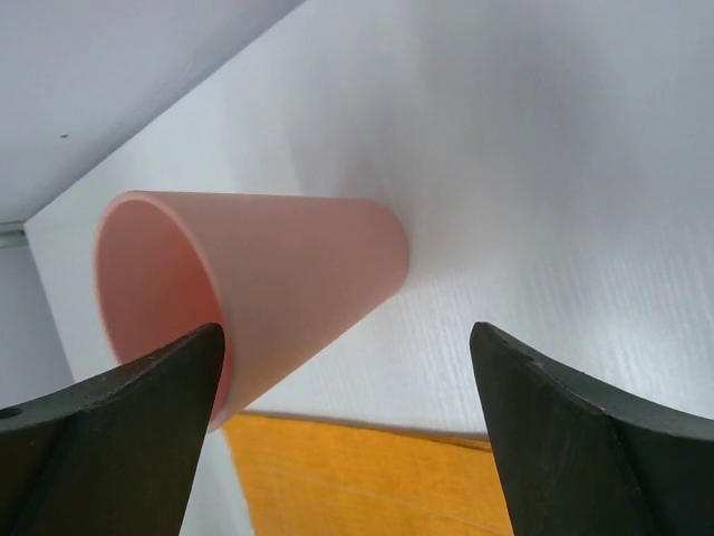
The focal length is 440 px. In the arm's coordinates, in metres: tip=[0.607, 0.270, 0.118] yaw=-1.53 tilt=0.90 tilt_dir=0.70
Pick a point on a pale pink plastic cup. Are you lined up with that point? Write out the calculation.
Pale pink plastic cup: at (286, 270)
Where the gripper would land if lowered vertically: (458, 283)
Offset right in the picture ≈ -0.019 m
Offset up in the picture ≈ 0.019 m
Picture right, in the arm's axes = (cos(yaw), sin(yaw)) = (cos(-1.53), sin(-1.53)) = (0.041, -0.999)
Picture up, in the arm's axes = (-sin(yaw), cos(yaw)) = (0.999, 0.041)
Move = offset right · picture right + offset up · picture up = -0.019 · (0.041, -0.999) + 0.019 · (0.999, 0.041) = (0.018, 0.020) m
Goal = tip + move = (0.607, 0.270) + (0.018, 0.020) = (0.625, 0.290) m
Length of the move = √(0.018² + 0.020²) = 0.027 m
Lined up (within 0.02 m)? 0.027 ≥ 0.02, so no
